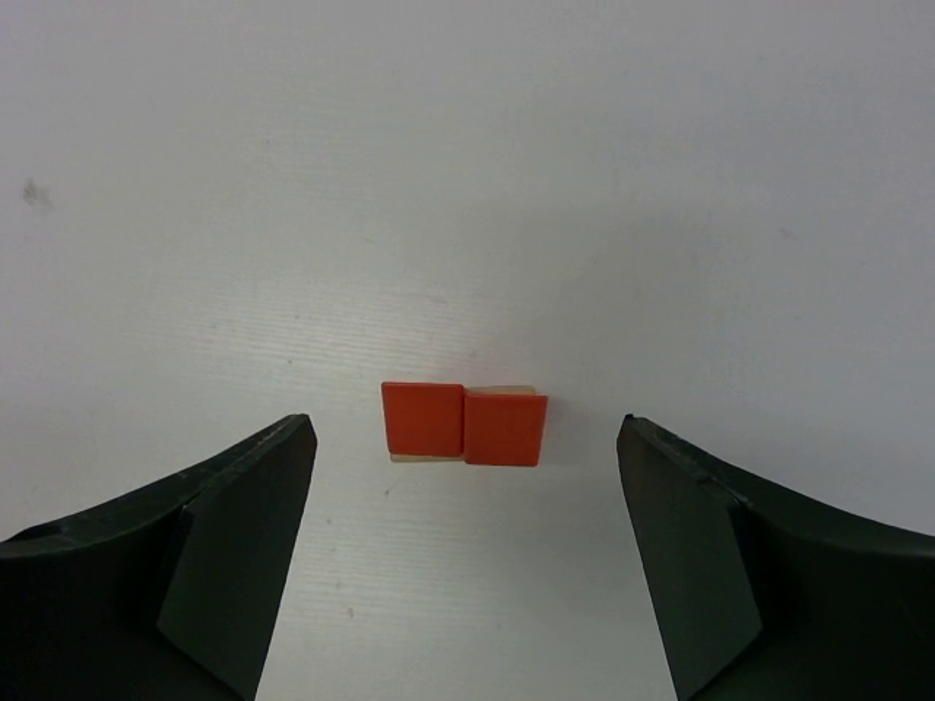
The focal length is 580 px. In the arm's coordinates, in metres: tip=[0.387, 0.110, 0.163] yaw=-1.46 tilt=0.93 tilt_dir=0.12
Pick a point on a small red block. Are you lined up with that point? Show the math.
Small red block: at (424, 412)
Going straight down, the gripper lands at: (467, 418)
Error right in the image ≈ -0.016 m
Error up in the image ≈ 0.002 m
Image right, in the arm's axes = (cos(yaw), sin(yaw)) = (cos(-1.46), sin(-1.46)) = (0.111, -0.994)
Image up, in the arm's axes = (-sin(yaw), cos(yaw)) = (0.994, 0.111)
Move = error right * image right + error up * image up = -0.016 * (0.111, -0.994) + 0.002 * (0.994, 0.111) = (0.000, 0.016) m
Goal = tip + move = (0.387, 0.110) + (0.000, 0.016) = (0.387, 0.126) m
Distance to move = sqrt(0.000^2 + 0.016^2) = 0.016 m
Lined up (within 0.02 m)? 0.016 < 0.02, so yes
